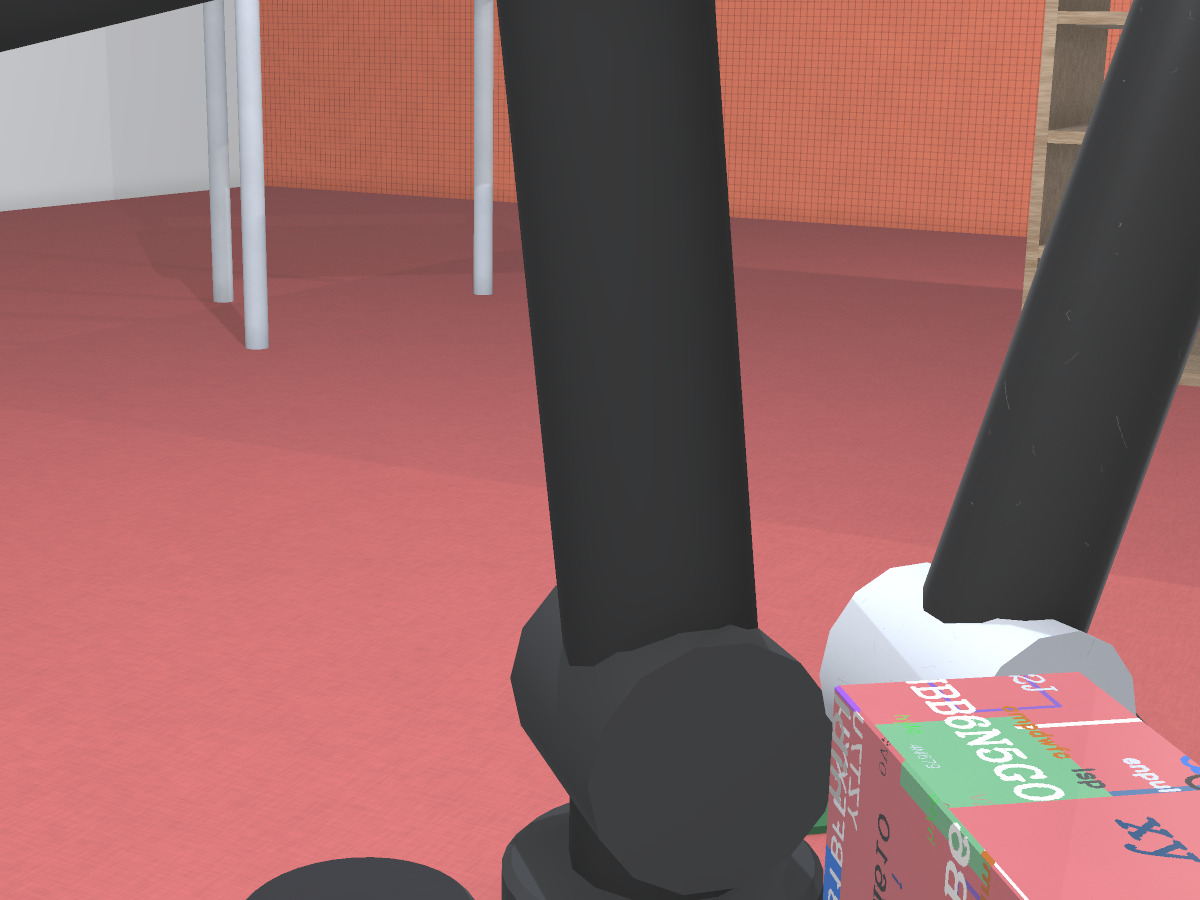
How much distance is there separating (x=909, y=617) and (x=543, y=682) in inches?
8.78

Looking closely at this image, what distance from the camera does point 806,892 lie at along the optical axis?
67.0 centimetres

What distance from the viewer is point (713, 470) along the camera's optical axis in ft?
2.044

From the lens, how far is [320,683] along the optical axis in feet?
3.181

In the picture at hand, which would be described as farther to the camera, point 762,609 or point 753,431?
point 753,431

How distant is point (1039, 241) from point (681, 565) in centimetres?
143.0

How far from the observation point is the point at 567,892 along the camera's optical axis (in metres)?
0.666

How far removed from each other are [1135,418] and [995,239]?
2972mm

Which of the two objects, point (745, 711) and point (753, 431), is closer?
point (745, 711)

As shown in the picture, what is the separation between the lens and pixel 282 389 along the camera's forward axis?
70.06 inches

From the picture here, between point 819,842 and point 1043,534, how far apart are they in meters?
0.355

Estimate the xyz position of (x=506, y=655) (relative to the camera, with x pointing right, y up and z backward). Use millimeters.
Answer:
(-57, -126, -1020)

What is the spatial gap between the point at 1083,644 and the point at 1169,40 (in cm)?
17.1

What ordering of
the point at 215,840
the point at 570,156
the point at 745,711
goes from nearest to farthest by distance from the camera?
the point at 570,156 → the point at 745,711 → the point at 215,840

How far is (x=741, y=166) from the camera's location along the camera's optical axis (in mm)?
3646

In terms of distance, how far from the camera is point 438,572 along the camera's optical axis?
3.860ft

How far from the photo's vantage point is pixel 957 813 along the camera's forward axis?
12.35 inches

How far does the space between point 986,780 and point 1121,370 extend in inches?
7.05

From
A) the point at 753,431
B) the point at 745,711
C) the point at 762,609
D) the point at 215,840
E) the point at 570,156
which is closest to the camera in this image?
the point at 570,156

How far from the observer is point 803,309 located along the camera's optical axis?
7.862ft

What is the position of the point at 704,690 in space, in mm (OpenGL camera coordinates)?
(39, -90, -621)

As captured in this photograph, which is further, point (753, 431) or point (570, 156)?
point (753, 431)

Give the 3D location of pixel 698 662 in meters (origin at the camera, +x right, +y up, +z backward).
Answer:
(0.037, -0.079, -0.618)
